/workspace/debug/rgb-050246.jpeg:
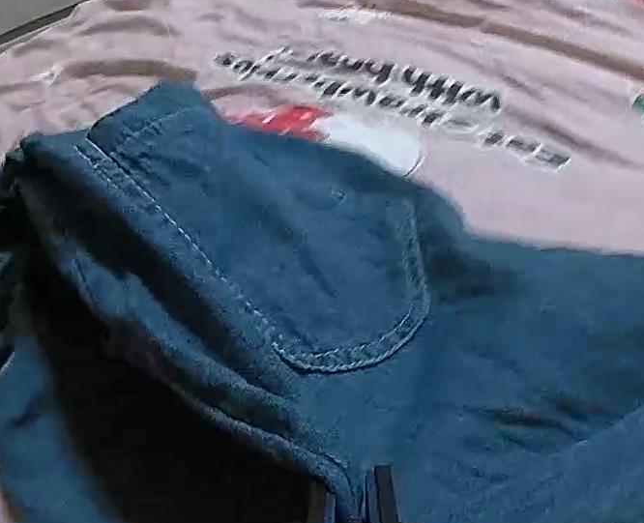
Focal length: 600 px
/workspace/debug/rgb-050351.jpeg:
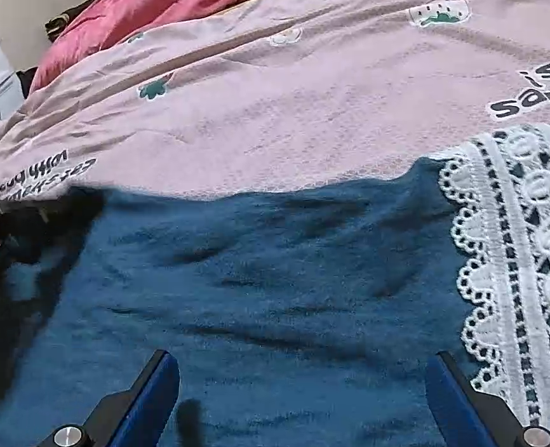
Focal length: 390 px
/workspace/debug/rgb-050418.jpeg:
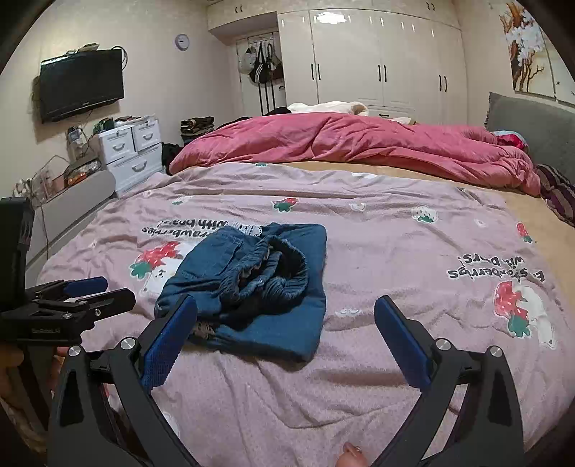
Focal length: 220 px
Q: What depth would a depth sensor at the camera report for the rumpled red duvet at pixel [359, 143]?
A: Roughly 0.743 m from the viewpoint.
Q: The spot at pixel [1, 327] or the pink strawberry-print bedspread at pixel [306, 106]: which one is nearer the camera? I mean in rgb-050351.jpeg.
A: That would be the spot at pixel [1, 327].
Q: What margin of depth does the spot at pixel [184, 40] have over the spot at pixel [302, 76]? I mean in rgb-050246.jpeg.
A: Depth difference is 0.065 m.
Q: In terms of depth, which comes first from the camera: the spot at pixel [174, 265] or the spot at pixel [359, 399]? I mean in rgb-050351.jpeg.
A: The spot at pixel [359, 399], I think.
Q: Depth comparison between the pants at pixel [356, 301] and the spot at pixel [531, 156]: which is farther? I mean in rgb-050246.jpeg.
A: I think the spot at pixel [531, 156].
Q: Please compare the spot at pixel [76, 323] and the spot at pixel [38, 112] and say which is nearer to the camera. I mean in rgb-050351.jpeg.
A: Looks like the spot at pixel [76, 323].
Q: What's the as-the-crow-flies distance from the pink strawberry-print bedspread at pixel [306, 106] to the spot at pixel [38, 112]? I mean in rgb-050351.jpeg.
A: About 0.528 m.
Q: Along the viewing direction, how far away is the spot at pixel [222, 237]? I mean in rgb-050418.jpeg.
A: It's roughly 0.307 m from the lens.
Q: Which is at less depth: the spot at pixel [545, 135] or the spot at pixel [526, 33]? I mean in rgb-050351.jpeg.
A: The spot at pixel [545, 135] sits closer.
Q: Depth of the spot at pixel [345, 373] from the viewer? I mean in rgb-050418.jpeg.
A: Maybe 0.164 m.
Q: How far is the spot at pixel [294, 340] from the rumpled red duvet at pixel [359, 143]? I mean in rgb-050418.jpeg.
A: Best guess: 0.761 m.
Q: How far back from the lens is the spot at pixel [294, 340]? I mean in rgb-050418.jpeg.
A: That's 0.188 m.
